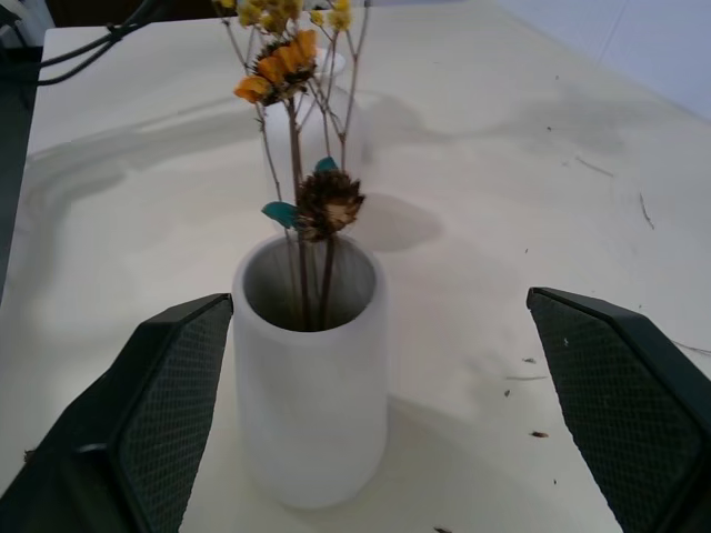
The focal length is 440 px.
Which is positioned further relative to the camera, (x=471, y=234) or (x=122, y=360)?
(x=471, y=234)

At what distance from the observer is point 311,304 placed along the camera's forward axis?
7.26 inches

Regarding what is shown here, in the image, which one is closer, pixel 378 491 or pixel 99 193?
pixel 378 491

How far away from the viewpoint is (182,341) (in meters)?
0.075

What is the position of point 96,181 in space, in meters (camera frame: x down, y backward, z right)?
(-0.078, -0.402, -0.235)

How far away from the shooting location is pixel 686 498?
60 mm

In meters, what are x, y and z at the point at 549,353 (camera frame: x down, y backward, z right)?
(0.019, -0.095, 0.043)

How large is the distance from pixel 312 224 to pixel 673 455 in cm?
11.7

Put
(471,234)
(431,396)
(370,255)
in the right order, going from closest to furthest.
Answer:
(370,255), (431,396), (471,234)

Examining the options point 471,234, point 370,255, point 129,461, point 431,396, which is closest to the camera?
point 129,461

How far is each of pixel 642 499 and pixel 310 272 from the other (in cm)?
13.1

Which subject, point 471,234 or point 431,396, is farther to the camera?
point 471,234

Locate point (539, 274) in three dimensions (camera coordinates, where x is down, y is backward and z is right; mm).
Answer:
(7, -337, 146)

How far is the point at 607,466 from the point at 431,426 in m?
0.178

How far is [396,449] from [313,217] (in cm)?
14.5

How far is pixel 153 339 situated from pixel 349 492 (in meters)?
0.174

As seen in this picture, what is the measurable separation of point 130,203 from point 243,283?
0.276m

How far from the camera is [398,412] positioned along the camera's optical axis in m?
0.249

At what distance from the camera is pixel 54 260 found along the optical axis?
1.094ft

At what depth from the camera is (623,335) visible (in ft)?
0.232

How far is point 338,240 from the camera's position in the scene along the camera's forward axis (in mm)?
167

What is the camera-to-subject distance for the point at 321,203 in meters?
0.150

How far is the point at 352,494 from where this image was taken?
213mm
